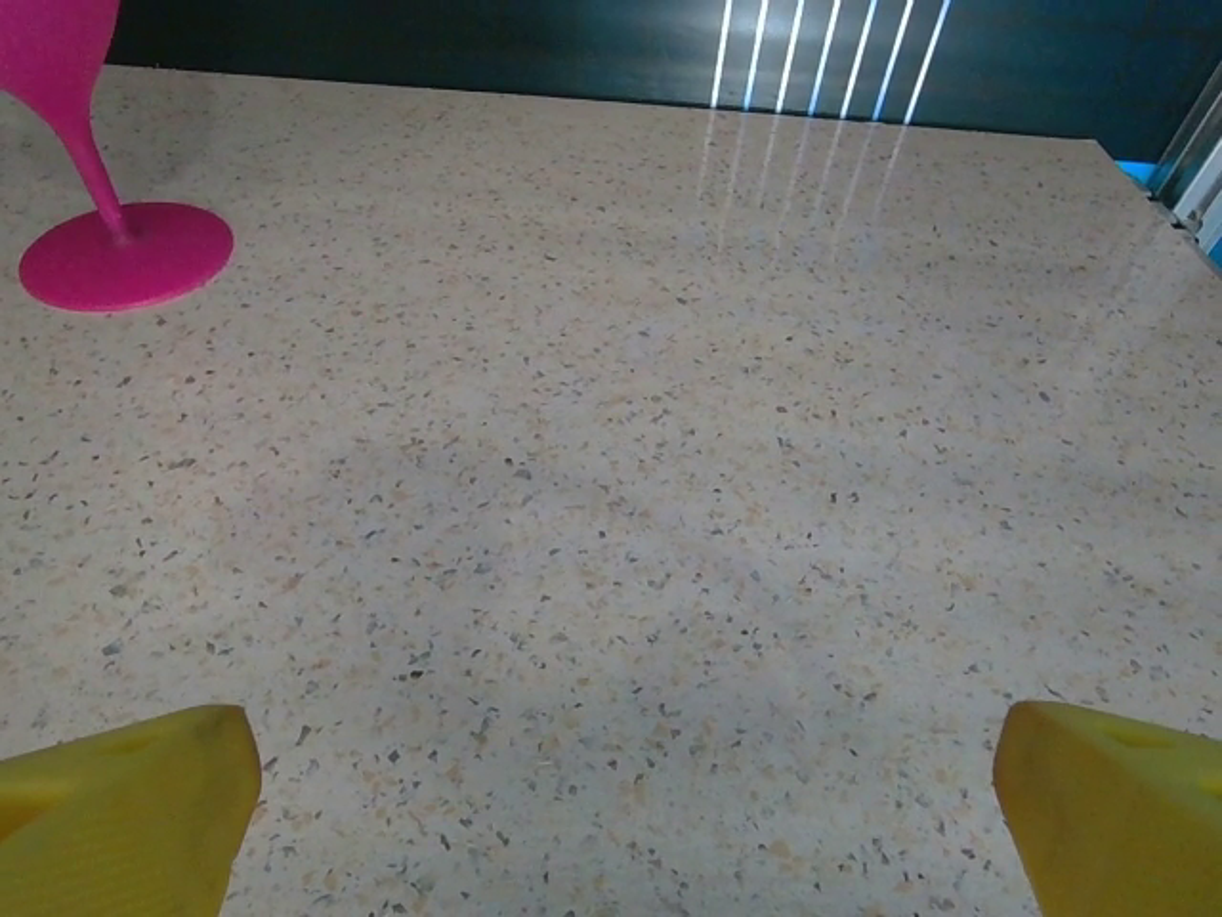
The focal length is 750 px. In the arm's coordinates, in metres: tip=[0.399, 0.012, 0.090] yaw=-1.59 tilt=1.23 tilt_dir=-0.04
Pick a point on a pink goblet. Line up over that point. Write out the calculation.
Pink goblet: pixel (125, 258)
Spot straight below the gripper: (593, 912)
Error right in the picture ~ -0.185 m
Error up in the picture ~ 0.213 m
Picture right, in the arm's axes = (cos(yaw), sin(yaw)) = (cos(-1.59), sin(-1.59)) = (-0.019, -1.000)
Picture up, in the arm's axes = (-sin(yaw), cos(yaw)) = (1.000, -0.019)
Move = error right * picture right + error up * picture up = -0.185 * (-0.019, -1.000) + 0.213 * (1.000, -0.019) = (0.217, 0.181) m
New position = tip + move = (0.399, 0.012) + (0.217, 0.181) = (0.616, 0.193) m
Distance to move = sqrt(0.217**2 + 0.181**2) = 0.283 m
Already lined up (within 0.02 m)? 0.283 >= 0.02, so no
